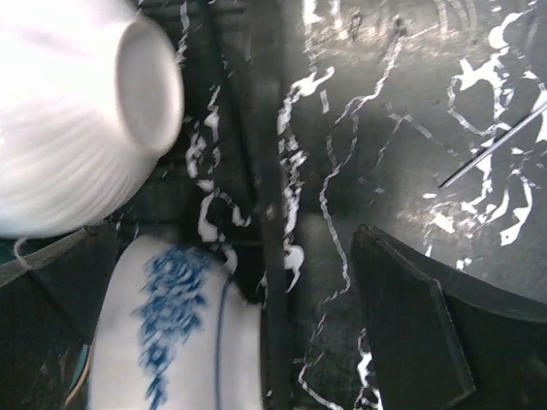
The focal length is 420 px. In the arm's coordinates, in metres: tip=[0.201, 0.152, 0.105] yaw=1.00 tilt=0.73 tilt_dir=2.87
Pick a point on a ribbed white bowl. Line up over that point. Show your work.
Ribbed white bowl: at (24, 91)
Spot straight below the gripper: (279, 185)
Error right in the image ~ -0.059 m
Error up in the image ~ 0.049 m
Image right, in the arm's axes = (cos(yaw), sin(yaw)) = (cos(1.00), sin(1.00)) = (0.540, 0.841)
Image up, in the arm's axes = (-sin(yaw), cos(yaw)) = (-0.841, 0.540)
Move = error right * image right + error up * image up = -0.059 * (0.540, 0.841) + 0.049 * (-0.841, 0.540) = (-0.073, -0.023) m
Goal = tip + move = (0.201, 0.152) + (-0.073, -0.023) = (0.128, 0.129) m
Length of the move = sqrt((-0.073)**2 + (-0.023)**2) = 0.077 m
Lined up already (within 0.02 m)? 0.077 >= 0.02, so no
